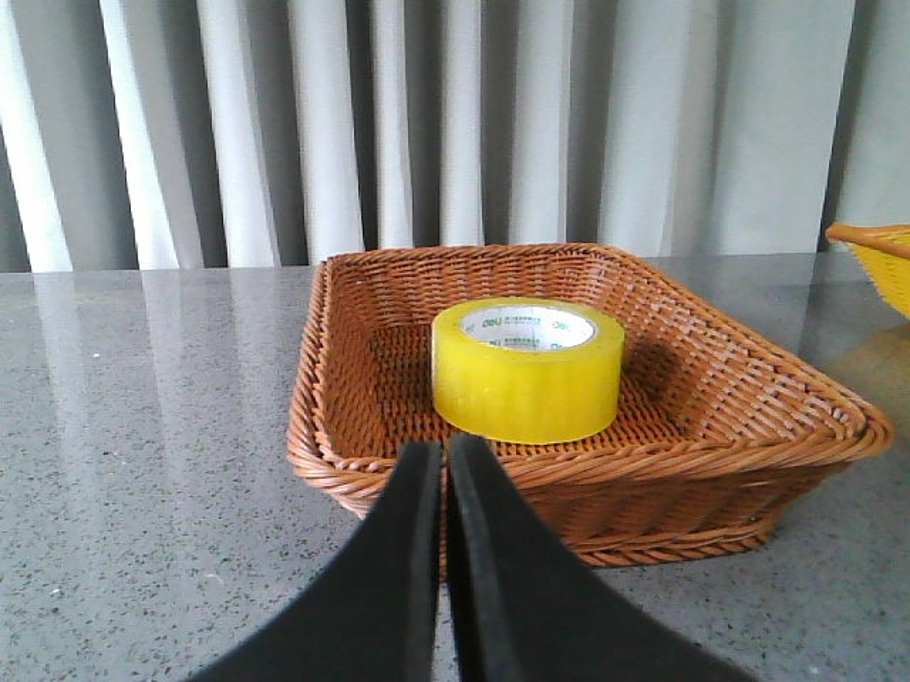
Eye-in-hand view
Let me know whether the tape near (526, 368) exceeds 0.2 m in width. Answer yes or no.

No

So how far is the tape near (526, 368) from the basket near (728, 426)? In m, please. Roughly is fine.

0.11 m

What's the z-distance of the basket near (728, 426) from the camera? In m, please. Roughly is fine.

0.36 m

